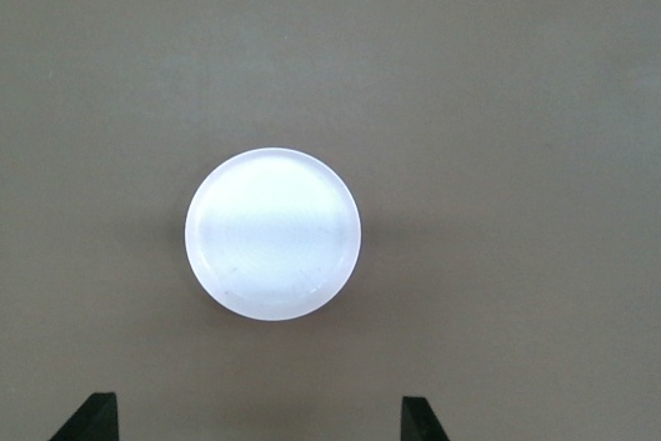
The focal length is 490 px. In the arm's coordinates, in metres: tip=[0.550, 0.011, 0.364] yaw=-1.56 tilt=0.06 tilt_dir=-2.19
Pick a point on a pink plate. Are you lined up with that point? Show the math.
Pink plate: at (273, 234)
Where the gripper would land: (266, 236)
Error right in the picture ≈ 0.007 m
Error up in the picture ≈ 0.002 m
Picture right, in the arm's axes = (cos(yaw), sin(yaw)) = (cos(-1.56), sin(-1.56)) = (0.011, -1.000)
Picture up, in the arm's axes = (-sin(yaw), cos(yaw)) = (1.000, 0.011)
Move = error right · picture right + error up · picture up = 0.007 · (0.011, -1.000) + 0.002 · (1.000, 0.011) = (0.002, -0.007) m
Target = tip + move = (0.550, 0.011) + (0.002, -0.007) = (0.552, 0.004) m
Distance to move = √(0.002² + (-0.007)²) = 0.007 m
Lined up (within 0.02 m)? 0.007 < 0.02, so yes
